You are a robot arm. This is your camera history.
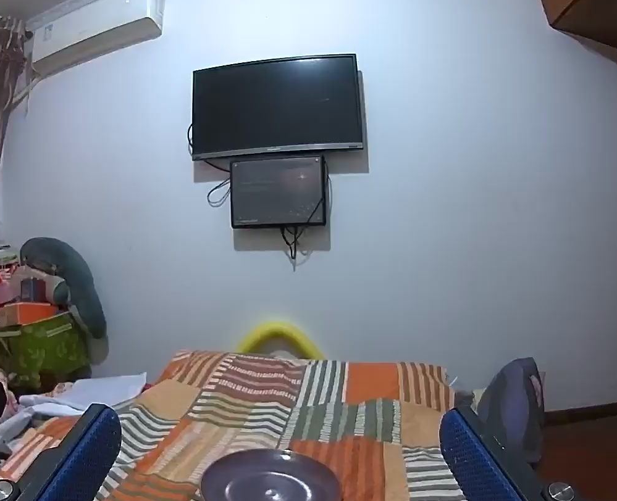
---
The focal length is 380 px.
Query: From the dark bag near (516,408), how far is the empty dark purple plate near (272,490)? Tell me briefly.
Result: Estimated: 1.27 m.
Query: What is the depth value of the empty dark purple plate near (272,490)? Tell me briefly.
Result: 0.45 m, roughly.
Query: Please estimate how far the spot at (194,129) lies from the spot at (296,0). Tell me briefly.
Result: Close to 0.82 m.
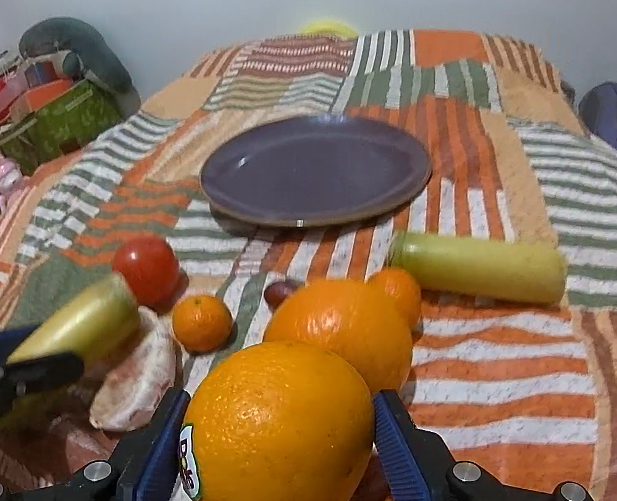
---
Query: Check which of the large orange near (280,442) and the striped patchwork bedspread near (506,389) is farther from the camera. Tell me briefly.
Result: The striped patchwork bedspread, I'd say.
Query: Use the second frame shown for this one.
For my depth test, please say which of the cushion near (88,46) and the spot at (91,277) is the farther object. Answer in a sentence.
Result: The cushion near (88,46), it's more distant.
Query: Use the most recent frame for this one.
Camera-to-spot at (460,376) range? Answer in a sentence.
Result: It's 0.17 m away.
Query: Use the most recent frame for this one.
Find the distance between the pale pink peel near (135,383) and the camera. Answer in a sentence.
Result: That's 0.17 m.
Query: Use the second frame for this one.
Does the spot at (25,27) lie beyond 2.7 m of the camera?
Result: no
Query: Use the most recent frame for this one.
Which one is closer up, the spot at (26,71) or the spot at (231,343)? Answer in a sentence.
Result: The spot at (231,343) is nearer the lens.
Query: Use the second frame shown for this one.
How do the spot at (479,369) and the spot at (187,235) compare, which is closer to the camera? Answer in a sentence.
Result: The spot at (479,369) is in front.
